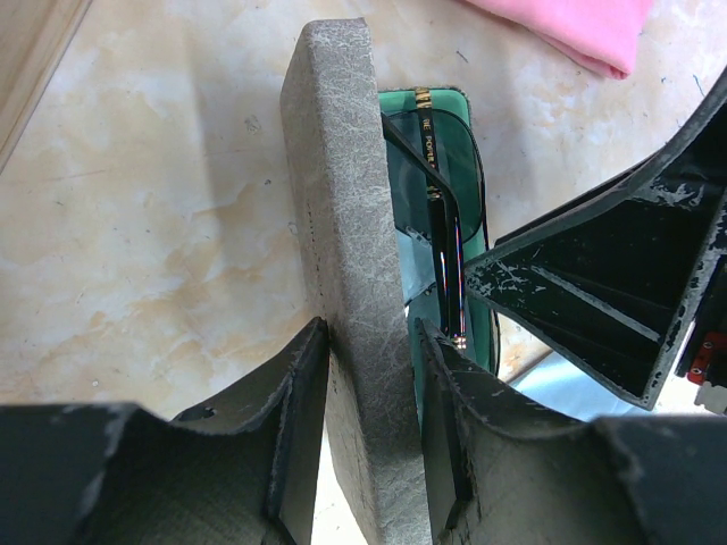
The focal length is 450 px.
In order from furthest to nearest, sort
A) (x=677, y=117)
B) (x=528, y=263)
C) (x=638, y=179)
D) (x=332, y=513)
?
(x=677, y=117), (x=332, y=513), (x=528, y=263), (x=638, y=179)

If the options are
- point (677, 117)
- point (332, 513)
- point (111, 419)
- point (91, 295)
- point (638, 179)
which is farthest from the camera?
point (677, 117)

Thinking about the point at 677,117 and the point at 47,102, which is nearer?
the point at 47,102

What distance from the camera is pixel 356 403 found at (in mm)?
121

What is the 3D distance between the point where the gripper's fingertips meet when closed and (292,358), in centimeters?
4.7

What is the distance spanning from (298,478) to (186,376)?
0.391 ft

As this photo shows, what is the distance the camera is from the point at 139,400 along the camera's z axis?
183 mm

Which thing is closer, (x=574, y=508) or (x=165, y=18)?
(x=574, y=508)

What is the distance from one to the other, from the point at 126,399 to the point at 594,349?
180mm

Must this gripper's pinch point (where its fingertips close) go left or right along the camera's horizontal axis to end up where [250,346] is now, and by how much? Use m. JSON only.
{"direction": "left", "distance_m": 0.053}

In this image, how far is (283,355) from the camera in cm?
10.8

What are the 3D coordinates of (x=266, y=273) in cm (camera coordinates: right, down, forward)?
(-4.5, 0.0, 19.4)

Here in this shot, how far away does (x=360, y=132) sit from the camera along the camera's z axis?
0.116 meters

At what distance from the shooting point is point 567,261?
0.144m

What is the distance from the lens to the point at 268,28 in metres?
0.188

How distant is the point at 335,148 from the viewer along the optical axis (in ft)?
0.375

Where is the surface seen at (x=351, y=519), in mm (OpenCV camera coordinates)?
(-9, 118, 211)

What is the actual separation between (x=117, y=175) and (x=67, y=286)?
48 mm

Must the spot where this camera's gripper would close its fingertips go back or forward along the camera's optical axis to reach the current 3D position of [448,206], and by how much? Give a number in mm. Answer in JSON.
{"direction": "forward", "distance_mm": 29}

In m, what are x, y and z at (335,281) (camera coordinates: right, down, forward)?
(-0.009, 0.002, 0.123)

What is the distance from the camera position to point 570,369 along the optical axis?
0.771 ft

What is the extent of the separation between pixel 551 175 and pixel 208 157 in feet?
0.551

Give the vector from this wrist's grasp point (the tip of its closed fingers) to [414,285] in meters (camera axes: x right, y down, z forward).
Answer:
(0.018, -0.014, 0.043)

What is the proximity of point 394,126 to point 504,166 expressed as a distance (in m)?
0.071

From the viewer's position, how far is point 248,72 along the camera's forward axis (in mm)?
187

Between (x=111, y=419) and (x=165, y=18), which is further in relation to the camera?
(x=165, y=18)

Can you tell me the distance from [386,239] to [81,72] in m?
0.146
